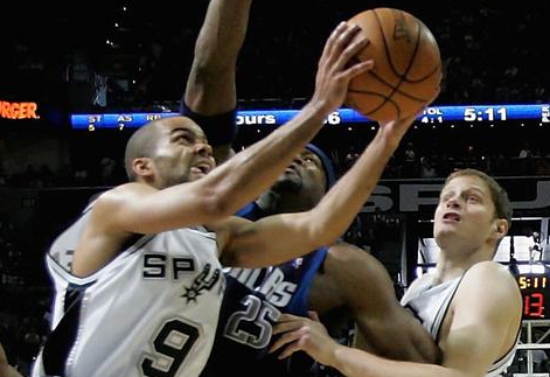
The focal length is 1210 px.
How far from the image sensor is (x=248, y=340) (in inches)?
152

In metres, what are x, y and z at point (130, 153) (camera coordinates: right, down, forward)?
(-0.45, -0.11, 3.77)

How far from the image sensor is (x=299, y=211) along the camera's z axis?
4.23 meters

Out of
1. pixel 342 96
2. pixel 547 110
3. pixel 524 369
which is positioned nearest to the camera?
pixel 342 96

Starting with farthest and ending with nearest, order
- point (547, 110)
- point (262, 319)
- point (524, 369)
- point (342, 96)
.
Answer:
point (547, 110)
point (524, 369)
point (262, 319)
point (342, 96)

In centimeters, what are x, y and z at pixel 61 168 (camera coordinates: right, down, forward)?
(-461, -43, 2602)

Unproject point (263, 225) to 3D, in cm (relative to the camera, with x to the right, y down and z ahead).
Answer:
(-4, 12, 374)

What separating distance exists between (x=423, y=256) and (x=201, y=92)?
20221 millimetres

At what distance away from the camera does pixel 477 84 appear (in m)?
24.6

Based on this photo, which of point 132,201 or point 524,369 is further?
point 524,369

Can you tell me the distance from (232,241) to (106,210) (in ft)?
1.55

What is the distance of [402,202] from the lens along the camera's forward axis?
2289 centimetres

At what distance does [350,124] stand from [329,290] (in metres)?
20.2

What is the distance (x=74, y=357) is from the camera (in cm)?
344

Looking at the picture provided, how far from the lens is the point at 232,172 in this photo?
3236 millimetres

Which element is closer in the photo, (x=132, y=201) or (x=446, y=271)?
(x=132, y=201)

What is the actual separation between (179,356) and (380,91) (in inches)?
37.3

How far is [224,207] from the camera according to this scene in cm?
324

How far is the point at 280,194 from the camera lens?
4.23 m

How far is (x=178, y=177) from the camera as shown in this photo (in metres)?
3.69

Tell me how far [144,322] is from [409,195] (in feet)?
64.6

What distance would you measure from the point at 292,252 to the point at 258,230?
0.50 ft

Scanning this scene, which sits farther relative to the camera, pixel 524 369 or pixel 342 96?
pixel 524 369
